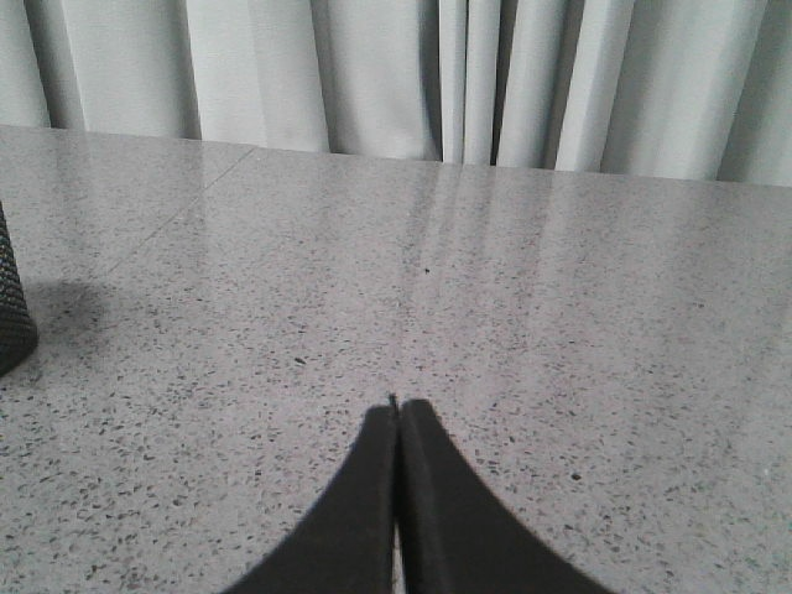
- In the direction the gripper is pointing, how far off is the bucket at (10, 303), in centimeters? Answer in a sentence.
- In the pointing direction, the distance still to close between the jaws and the bucket at (10, 303) is 14.3 centimeters.
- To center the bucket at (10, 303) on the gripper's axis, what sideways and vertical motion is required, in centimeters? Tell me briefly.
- Move 16.4 centimeters left and 2.8 centimeters down.
